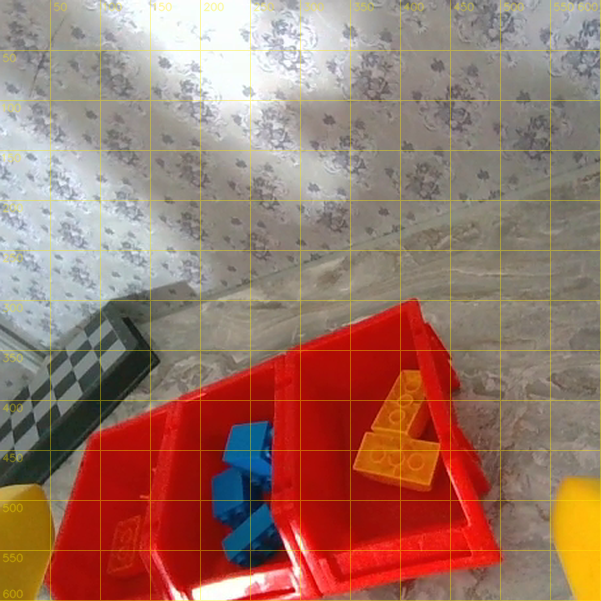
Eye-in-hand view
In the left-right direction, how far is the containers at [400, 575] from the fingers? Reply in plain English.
Roughly 6.4 cm to the right for the containers at [400, 575].
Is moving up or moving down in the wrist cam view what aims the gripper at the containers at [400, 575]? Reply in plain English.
Should be down.
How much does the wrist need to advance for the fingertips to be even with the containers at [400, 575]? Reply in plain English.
It's 14.6 cm.
